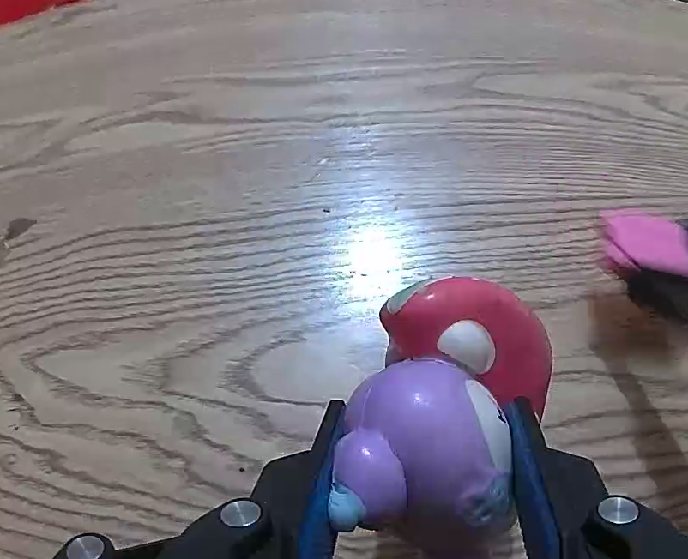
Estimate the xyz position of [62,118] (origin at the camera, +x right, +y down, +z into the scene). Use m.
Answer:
(-0.180, -0.099, 0.287)

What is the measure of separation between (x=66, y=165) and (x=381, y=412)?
0.24 metres

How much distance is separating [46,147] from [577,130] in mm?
312

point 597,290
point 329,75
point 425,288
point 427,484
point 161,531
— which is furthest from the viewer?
point 329,75

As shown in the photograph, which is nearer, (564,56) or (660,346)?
(660,346)

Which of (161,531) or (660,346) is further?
(660,346)

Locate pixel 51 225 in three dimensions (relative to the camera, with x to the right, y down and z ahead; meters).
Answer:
(-0.149, -0.027, 0.237)

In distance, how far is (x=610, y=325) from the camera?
7.89 inches

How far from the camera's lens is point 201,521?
0.256 ft

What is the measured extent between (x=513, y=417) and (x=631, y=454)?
0.10 metres

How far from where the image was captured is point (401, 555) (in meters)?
0.15

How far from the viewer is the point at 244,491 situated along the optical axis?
0.546 ft

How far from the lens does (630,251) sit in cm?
18.5

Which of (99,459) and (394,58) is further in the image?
(394,58)

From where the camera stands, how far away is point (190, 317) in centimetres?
20.6

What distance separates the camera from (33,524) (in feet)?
0.51

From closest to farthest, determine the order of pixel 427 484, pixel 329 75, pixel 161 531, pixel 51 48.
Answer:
pixel 427 484 → pixel 161 531 → pixel 329 75 → pixel 51 48

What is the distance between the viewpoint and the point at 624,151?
26.6 cm

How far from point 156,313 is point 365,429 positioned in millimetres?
132

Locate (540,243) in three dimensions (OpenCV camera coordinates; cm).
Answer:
(8.8, -1.6, 22.6)

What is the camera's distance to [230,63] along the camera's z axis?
31.2cm

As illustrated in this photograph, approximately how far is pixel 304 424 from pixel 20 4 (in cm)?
99.6

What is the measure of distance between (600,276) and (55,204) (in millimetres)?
270
